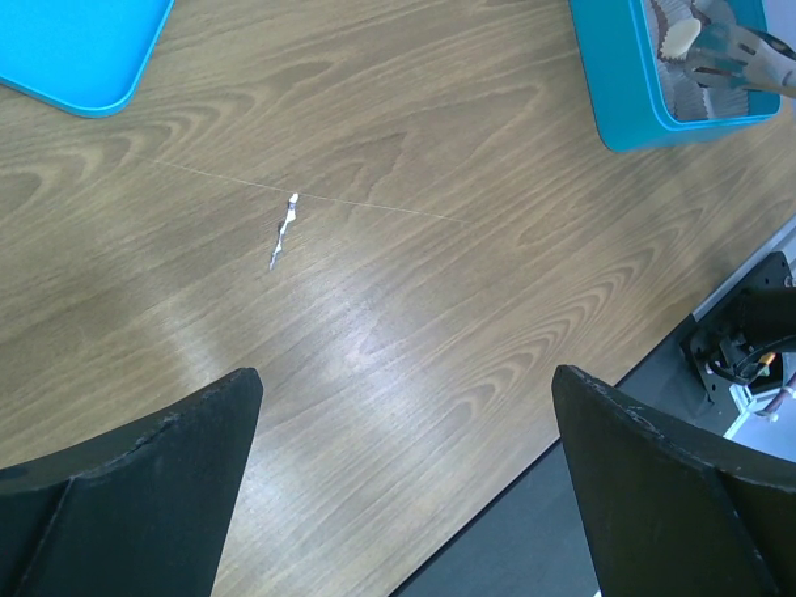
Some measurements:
**Should the small white scrap @ [293, 199] go down or up in the frame in order to reach the blue tray @ [72, 53]?**
Up.

**Is the gripper situated to the left of the small white scrap @ [293, 199]?**
No.

**Determine whether the blue tray @ [72, 53] must be displaced right or left in the image frame to align with the gripper.**
Right.

**Would the gripper fingertips undershoot the blue tray @ [72, 53] given a forward move of 3 inches?**
Yes.

**If we drive the gripper forward 10 inches, do the fingertips go past the point where they'd be even with the small white scrap @ [293, 199]?**
Yes.

